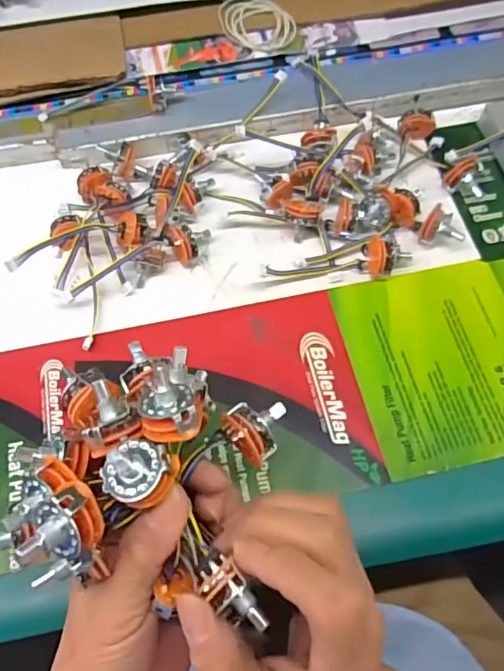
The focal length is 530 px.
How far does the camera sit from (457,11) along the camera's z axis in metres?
0.462

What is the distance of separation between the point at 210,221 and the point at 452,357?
7.65 inches

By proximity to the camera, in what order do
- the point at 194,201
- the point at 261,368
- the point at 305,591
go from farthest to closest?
1. the point at 194,201
2. the point at 261,368
3. the point at 305,591

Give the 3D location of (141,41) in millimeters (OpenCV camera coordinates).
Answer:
(-92, -245, 437)

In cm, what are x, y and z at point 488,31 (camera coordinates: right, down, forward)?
(20.3, -26.1, 45.6)

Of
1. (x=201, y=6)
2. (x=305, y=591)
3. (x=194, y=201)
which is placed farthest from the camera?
(x=201, y=6)

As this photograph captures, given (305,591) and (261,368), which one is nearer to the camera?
(305,591)

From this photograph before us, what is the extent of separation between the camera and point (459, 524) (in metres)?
0.337

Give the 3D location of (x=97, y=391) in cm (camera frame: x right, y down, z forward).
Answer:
(-6.4, 2.3, 22.2)

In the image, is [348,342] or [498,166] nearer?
[348,342]

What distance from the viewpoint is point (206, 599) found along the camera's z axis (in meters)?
0.212

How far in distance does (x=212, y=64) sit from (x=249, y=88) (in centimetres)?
3.6

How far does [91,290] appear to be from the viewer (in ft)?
1.216

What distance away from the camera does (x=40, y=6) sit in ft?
1.448

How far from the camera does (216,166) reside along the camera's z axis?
0.415 m

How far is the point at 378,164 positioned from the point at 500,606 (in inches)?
39.16

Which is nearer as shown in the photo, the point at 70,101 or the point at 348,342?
the point at 348,342

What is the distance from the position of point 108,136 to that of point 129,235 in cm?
9.9

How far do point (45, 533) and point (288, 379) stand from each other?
0.631 feet

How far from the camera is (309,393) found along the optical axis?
0.346 metres

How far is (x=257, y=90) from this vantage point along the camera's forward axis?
434 mm

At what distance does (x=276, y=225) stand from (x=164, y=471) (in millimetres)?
243

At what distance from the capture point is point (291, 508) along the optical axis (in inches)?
9.15
